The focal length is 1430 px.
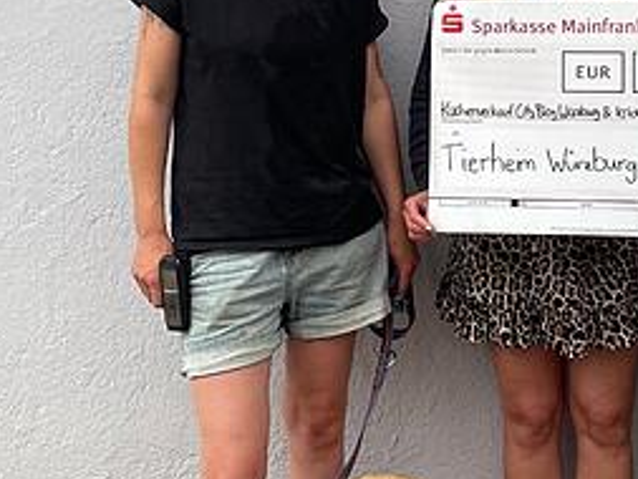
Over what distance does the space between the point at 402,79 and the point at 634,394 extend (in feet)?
3.54

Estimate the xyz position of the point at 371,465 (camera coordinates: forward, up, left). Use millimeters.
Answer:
(4160, -656, -155)

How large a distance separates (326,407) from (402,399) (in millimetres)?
450

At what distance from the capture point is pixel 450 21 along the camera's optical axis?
11.2 feet

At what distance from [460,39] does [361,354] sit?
109 centimetres

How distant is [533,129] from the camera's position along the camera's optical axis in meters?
3.43

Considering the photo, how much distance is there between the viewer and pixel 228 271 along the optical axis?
3493mm

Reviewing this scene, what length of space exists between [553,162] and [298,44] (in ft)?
2.20

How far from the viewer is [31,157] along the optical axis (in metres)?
4.07

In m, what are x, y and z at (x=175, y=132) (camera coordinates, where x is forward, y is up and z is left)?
(3.57, 0.26, 0.35)

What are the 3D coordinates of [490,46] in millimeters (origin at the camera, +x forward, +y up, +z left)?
(3428, 464, -413)

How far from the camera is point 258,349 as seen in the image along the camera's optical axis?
11.7 ft

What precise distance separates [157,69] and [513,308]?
1.04m

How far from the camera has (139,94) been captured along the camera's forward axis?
349 cm

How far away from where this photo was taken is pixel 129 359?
417 centimetres

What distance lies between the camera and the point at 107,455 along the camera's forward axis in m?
4.22

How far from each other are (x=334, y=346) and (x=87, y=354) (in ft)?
2.83

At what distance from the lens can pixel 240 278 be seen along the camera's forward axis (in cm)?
349
